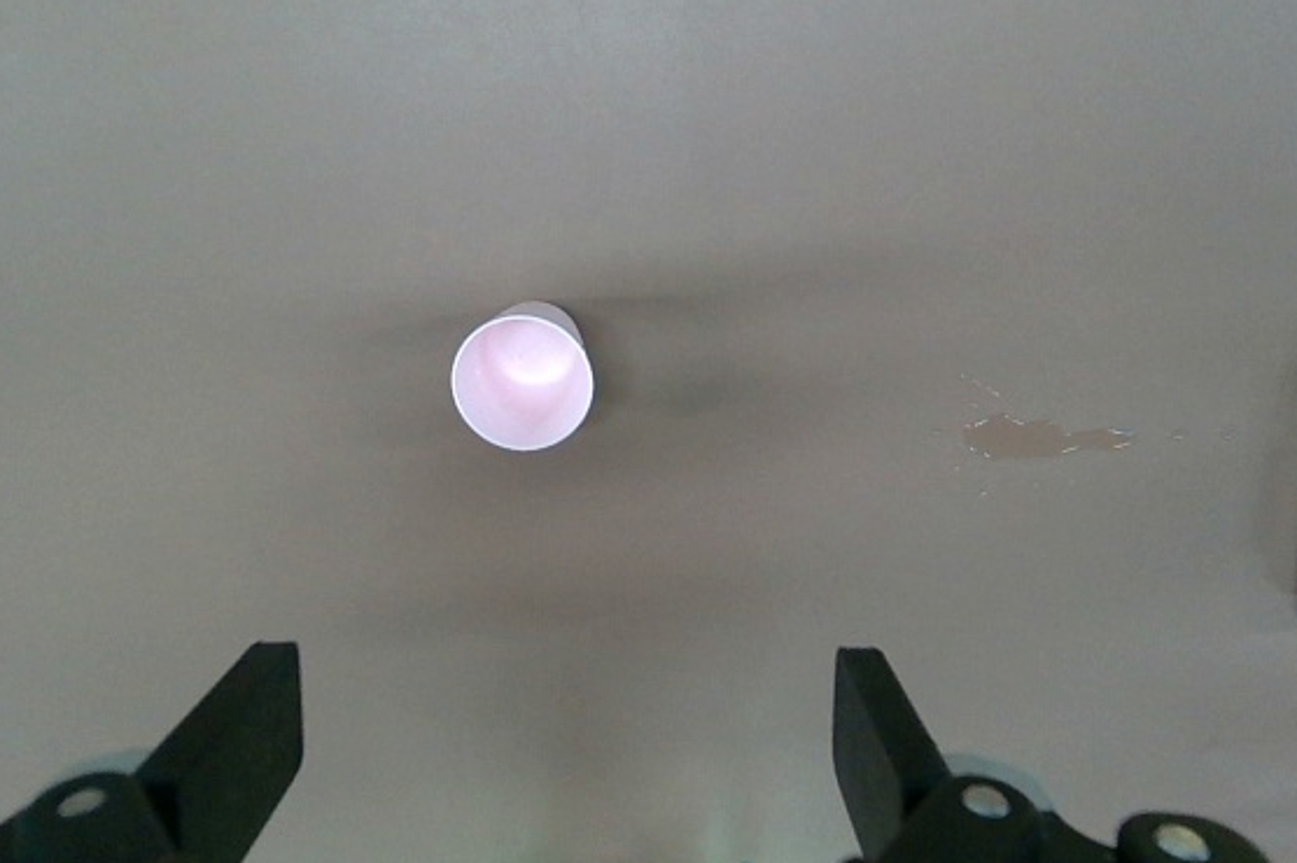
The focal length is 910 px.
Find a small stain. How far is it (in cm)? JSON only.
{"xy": [1004, 437], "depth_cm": 58.9}
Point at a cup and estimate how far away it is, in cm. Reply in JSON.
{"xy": [521, 372], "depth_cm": 56.1}
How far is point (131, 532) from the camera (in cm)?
59.3
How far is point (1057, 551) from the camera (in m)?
0.61
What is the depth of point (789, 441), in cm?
58.7
